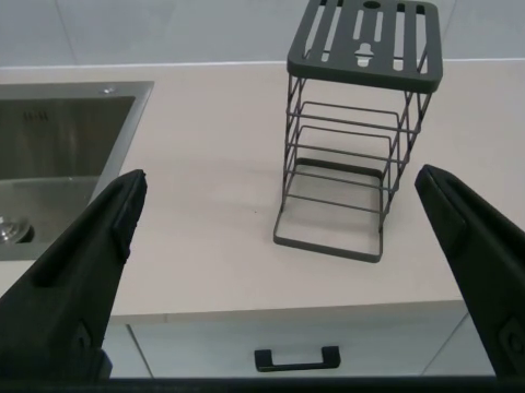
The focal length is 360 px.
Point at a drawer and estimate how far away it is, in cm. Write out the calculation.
Position in the image: (388, 338)
Edges: (144, 354), (447, 337)
Span in pixels = √((447 - 144)² + (354 - 337)²) = 303 px
True span ≈ 35.0 cm
Distance from the camera = focal length × true span / span in pixels = 360 × 35.0 / 303 = 41.6 cm
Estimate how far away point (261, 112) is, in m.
0.579
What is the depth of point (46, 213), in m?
0.630
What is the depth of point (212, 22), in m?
0.687
